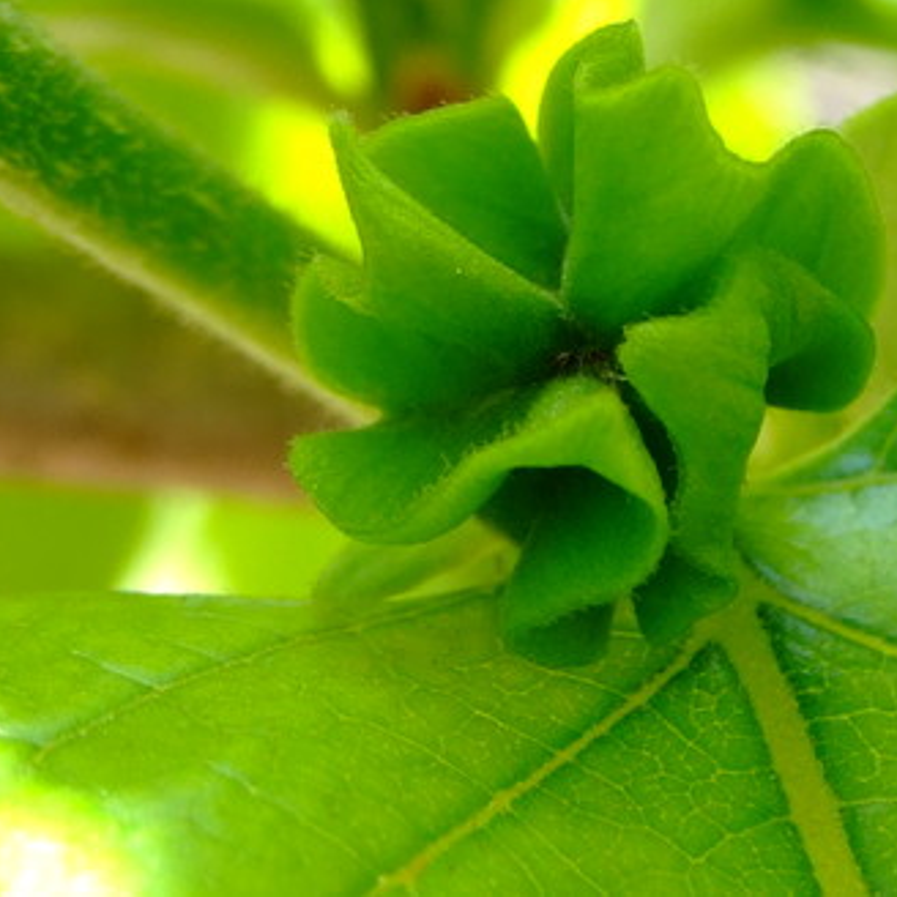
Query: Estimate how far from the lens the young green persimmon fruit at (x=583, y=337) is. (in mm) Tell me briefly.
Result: About 164 mm from the camera.
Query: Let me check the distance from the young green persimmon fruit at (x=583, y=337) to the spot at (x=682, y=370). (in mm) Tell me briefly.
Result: They're about 9 mm apart.
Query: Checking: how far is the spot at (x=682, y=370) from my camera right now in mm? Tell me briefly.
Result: I'd say 155 mm.
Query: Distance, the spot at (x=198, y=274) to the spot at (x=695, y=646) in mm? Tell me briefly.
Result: It comes to 29 mm.
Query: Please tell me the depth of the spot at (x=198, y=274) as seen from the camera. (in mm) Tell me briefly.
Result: Roughly 170 mm from the viewpoint.
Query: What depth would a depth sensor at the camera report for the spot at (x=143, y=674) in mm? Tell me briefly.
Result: About 154 mm.
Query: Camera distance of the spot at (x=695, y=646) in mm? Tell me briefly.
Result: Maybe 166 mm.
